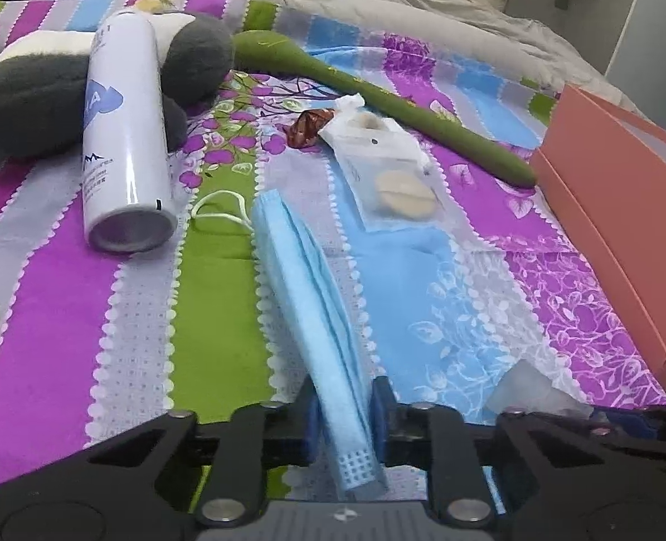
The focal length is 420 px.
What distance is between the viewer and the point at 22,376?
0.497 ft

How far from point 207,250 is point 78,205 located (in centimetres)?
11.0

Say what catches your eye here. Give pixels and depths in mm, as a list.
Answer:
- white spray can (126,129): 228 mm
- folded blue face mask (304,274): 162 mm
- open pink box (655,229): 228 mm
- striped bedspread (42,285): 194 mm
- long green soft stick (393,101): 442 mm
- brown wrapper (312,126): 363 mm

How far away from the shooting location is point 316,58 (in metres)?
0.49

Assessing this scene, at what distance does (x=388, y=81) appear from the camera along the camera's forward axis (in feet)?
1.75

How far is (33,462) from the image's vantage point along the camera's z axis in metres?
0.12

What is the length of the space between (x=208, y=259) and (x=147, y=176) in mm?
63

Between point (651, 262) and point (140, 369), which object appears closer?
point (140, 369)

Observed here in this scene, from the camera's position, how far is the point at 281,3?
0.56 m

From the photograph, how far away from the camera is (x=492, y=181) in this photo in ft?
1.29

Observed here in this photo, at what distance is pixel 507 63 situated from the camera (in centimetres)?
62.8

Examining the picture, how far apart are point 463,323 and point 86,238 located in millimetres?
230

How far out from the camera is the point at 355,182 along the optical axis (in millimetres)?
309

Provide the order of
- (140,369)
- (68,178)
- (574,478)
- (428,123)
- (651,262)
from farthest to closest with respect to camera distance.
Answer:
1. (428,123)
2. (68,178)
3. (651,262)
4. (140,369)
5. (574,478)

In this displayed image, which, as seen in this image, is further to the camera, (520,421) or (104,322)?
(104,322)

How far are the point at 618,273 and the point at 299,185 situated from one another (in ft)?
0.84

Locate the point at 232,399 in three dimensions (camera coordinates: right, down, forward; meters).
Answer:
(-0.044, 0.055, 0.171)

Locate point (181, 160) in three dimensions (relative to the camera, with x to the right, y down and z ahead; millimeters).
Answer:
(-127, -93, 327)
